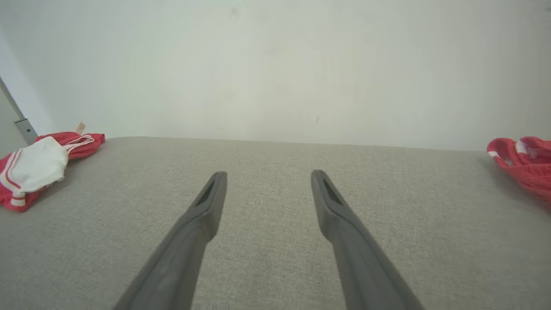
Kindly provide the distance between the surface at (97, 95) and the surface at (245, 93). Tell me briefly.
The distance from the surface at (97, 95) to the surface at (245, 93) is 0.557 m.
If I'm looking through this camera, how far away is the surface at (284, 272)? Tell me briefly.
The estimated depth of the surface at (284, 272) from the camera is 0.164 m.
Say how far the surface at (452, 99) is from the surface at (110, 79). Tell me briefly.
The surface at (452, 99) and the surface at (110, 79) are 0.929 m apart.
